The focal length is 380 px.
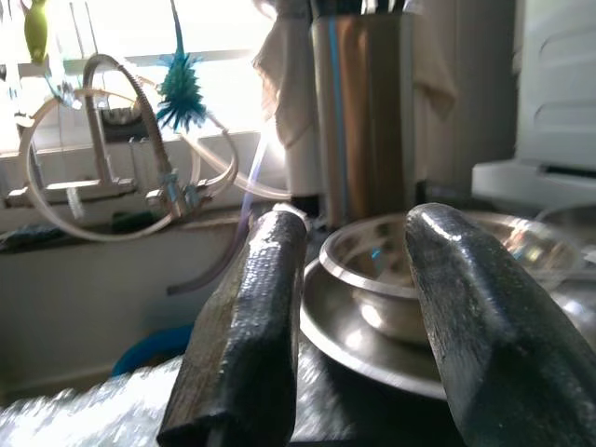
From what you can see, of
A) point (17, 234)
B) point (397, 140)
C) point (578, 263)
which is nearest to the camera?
point (578, 263)

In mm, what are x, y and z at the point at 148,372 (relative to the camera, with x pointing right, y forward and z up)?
(-73, 181, -76)

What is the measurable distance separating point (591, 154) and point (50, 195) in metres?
0.70

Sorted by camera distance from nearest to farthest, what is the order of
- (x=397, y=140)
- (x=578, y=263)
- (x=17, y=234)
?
1. (x=578, y=263)
2. (x=397, y=140)
3. (x=17, y=234)

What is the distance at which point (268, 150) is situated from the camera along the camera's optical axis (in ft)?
1.99

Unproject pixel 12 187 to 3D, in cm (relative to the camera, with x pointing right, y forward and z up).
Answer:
(-41.5, 53.8, 4.3)

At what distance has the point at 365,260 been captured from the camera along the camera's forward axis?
0.26m

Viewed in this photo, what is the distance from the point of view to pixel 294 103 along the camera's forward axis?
471 millimetres

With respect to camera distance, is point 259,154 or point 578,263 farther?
point 259,154

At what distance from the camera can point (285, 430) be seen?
6.5 centimetres

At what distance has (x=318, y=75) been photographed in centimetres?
40.1

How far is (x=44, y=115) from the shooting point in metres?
0.52

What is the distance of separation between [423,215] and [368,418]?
0.384ft

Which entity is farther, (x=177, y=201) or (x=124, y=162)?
(x=124, y=162)

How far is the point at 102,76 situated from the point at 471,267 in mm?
587

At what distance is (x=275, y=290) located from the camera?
0.206 feet

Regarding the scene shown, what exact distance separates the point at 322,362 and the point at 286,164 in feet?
1.16

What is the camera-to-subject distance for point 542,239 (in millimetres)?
218

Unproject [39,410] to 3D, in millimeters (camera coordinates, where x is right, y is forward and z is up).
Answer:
(-116, 166, -87)

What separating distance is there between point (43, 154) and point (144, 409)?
0.53 m

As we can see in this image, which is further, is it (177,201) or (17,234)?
(17,234)

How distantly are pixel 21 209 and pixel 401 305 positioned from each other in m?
0.59

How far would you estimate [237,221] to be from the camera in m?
0.57
